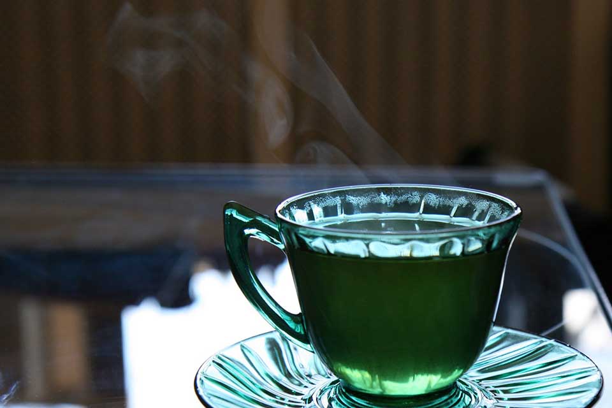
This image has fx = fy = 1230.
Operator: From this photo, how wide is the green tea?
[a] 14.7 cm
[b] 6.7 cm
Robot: b
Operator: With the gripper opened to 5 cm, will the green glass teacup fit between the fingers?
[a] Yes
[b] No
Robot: b
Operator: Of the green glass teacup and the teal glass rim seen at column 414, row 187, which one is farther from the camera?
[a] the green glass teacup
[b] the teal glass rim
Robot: b
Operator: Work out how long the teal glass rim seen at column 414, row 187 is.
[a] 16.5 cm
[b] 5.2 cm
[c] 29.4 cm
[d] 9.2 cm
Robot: d
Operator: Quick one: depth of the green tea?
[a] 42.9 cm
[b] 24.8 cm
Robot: a
